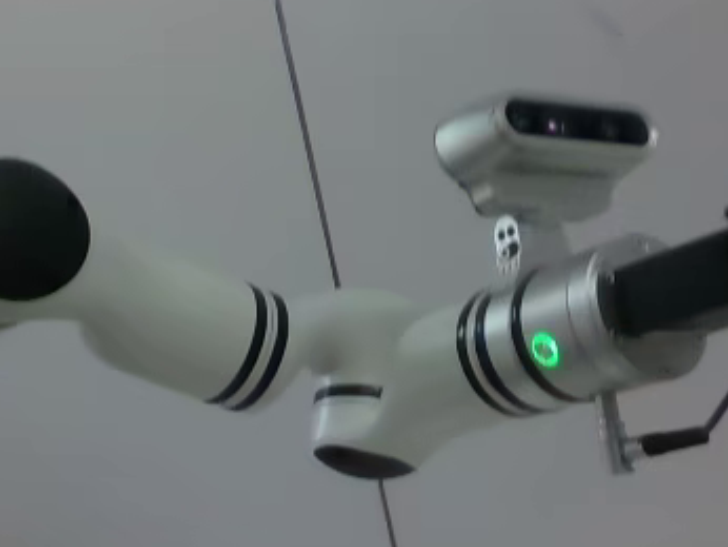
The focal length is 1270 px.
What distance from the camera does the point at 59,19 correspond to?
90.2 centimetres

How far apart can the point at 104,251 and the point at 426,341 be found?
0.456 feet

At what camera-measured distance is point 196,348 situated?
1.763 feet

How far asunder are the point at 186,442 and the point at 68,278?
1.468ft

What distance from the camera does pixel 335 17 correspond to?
0.932m

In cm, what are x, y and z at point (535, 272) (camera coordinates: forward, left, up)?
(48.4, -6.4, 0.1)

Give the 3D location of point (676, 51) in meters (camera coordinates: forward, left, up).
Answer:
(0.973, -0.236, 0.169)

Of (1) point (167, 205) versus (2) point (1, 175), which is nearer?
(2) point (1, 175)

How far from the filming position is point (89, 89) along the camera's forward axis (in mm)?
904

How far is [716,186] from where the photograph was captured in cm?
97.8

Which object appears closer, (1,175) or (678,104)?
(1,175)

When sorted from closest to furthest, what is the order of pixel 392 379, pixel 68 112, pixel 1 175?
1. pixel 1 175
2. pixel 392 379
3. pixel 68 112

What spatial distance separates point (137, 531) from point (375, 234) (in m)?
0.272

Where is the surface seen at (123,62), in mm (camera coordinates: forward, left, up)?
(908, 174, 153)

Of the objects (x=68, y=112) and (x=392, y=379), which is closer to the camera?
(x=392, y=379)

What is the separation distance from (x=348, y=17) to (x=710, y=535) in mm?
468

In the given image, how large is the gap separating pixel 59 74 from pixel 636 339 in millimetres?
585

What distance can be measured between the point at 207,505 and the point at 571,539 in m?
0.268

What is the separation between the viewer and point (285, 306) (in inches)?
22.67

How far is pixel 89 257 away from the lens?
499 mm

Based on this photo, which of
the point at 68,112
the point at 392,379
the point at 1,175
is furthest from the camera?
the point at 68,112

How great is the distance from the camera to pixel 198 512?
917 mm

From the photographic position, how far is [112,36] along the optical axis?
90.7cm
